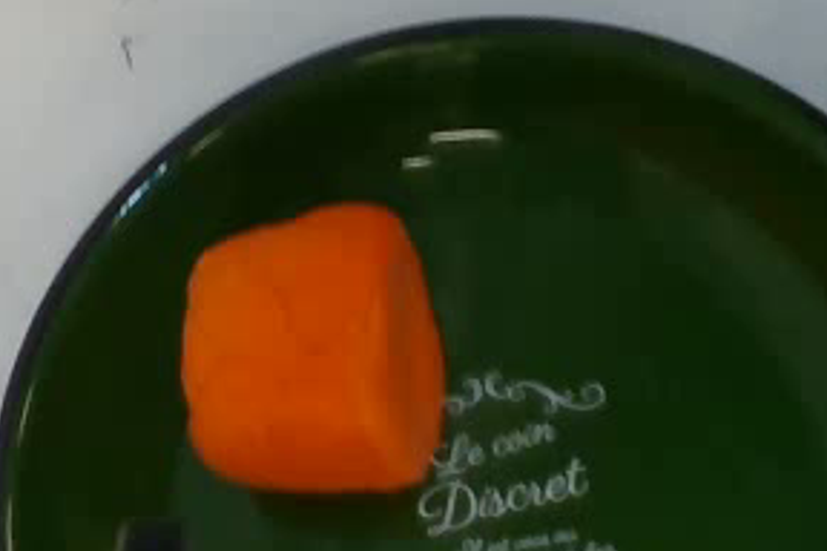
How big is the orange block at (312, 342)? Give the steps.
Actual span ≈ 6.3 cm
Endpoints: (312, 210), (312, 492)
Apparent span = 492 − 210 = 282 px
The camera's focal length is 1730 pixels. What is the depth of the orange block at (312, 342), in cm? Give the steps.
Distance = focal length × actual span / apparent span = 1730 × 6.3 / 282 = 38.6 cm
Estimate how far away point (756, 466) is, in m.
0.389
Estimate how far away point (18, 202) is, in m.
0.464
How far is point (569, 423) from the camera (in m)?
0.403
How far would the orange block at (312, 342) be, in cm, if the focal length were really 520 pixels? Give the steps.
Distance = focal length × actual span / apparent span = 520 × 6.3 / 282 = 11.6 cm
